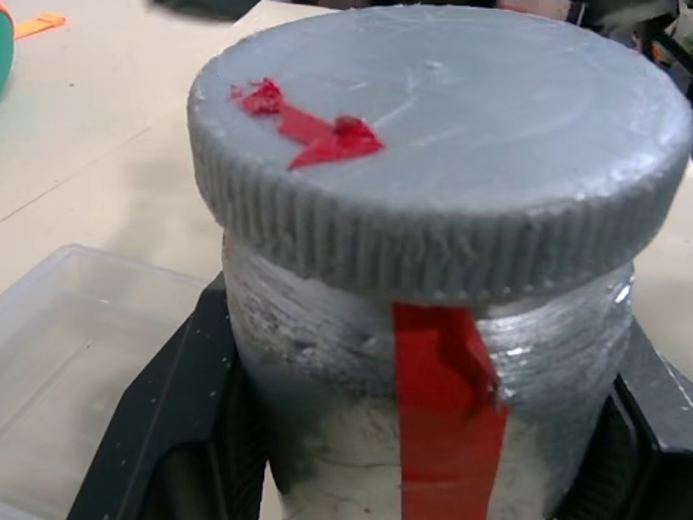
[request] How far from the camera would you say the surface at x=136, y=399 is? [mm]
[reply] The surface at x=136, y=399 sits about 64 mm away.
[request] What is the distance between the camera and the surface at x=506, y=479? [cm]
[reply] Estimated at 6.0 cm.
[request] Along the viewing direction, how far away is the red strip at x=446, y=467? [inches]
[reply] Close to 2.3 in.
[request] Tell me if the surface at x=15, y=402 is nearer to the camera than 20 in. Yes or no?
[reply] Yes
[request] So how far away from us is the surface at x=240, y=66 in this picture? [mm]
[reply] Roughly 63 mm from the viewpoint.
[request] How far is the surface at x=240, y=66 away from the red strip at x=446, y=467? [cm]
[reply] About 4.9 cm apart.
